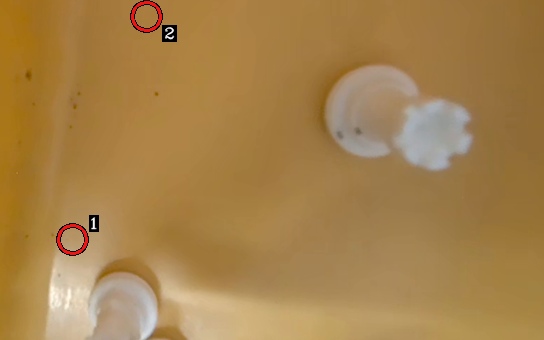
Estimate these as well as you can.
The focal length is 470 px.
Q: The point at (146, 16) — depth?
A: 10.1 centimetres
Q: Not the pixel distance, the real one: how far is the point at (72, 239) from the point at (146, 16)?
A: 5.4 centimetres
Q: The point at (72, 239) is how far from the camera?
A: 11.1 centimetres
